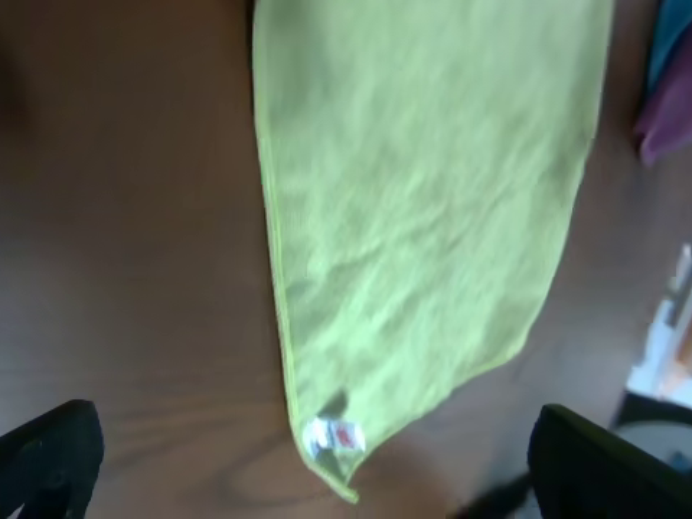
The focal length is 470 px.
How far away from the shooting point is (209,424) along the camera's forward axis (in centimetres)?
21.5

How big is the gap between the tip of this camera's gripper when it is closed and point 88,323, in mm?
106

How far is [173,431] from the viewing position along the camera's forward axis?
202mm

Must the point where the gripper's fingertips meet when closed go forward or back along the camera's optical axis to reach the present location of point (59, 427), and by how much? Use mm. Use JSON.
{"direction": "back", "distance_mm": 17}

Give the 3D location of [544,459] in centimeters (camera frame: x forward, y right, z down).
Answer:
(9.2, 3.8, 3.8)

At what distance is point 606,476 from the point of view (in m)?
0.07

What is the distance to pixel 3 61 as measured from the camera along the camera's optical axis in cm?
12.0

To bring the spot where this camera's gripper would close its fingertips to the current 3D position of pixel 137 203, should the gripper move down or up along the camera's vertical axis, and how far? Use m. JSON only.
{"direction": "up", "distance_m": 0.053}

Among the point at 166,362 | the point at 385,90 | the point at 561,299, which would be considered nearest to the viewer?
the point at 166,362

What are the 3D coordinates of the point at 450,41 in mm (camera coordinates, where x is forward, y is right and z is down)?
(246, 54, -113)

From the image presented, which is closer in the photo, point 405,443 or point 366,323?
point 366,323

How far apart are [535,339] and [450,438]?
13.9cm

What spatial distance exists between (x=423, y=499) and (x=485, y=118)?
0.33m

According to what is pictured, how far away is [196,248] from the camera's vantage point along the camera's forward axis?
181 mm

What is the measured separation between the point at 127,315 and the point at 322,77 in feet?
0.41

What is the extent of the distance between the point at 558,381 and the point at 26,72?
61.3 centimetres

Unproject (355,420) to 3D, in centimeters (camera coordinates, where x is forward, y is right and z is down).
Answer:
(29.9, 0.5, 10.2)

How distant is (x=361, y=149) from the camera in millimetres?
226

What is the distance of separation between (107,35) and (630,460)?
16.3 centimetres

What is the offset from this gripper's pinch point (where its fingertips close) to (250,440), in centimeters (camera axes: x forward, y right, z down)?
(14.3, -4.2, 6.0)

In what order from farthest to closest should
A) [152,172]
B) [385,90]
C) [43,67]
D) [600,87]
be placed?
[600,87] > [385,90] > [152,172] > [43,67]

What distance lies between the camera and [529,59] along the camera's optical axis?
0.30m

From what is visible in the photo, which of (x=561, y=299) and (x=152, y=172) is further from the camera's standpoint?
(x=561, y=299)

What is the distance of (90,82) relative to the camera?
13.7 centimetres

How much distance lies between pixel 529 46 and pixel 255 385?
26.2 cm

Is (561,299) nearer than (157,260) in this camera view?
No

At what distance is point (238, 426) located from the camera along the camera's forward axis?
0.23 metres
